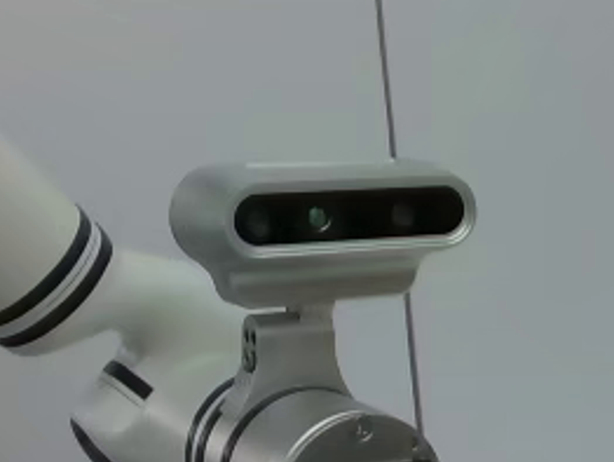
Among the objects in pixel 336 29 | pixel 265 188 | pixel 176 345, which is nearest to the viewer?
pixel 265 188

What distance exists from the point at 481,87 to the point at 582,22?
0.079 metres

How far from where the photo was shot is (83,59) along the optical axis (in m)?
0.887

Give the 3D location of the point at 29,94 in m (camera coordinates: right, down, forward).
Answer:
(-0.167, -0.083, 0.885)

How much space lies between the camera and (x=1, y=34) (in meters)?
0.882

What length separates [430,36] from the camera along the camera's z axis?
35.31 inches

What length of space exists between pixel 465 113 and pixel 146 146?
201mm

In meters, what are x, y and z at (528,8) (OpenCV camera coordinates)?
(0.141, -0.143, 0.900)

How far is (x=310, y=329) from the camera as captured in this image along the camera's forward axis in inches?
19.88

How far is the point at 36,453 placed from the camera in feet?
2.888

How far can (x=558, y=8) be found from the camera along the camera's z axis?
2.955 feet

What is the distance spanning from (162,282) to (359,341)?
341 millimetres

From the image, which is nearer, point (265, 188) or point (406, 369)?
point (265, 188)

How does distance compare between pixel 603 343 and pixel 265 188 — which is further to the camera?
pixel 603 343

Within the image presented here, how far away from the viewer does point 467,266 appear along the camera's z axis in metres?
0.904

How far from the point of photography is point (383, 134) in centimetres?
89.8

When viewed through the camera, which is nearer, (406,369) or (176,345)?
(176,345)

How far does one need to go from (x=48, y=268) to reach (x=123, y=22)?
369 millimetres

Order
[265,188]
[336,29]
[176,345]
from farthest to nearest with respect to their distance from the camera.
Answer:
1. [336,29]
2. [176,345]
3. [265,188]

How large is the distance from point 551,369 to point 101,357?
0.931 feet

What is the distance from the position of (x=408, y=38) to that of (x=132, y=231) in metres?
0.210

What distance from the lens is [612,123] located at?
0.905 metres

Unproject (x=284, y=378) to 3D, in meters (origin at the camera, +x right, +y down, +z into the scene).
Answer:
(-0.008, 0.052, 0.502)
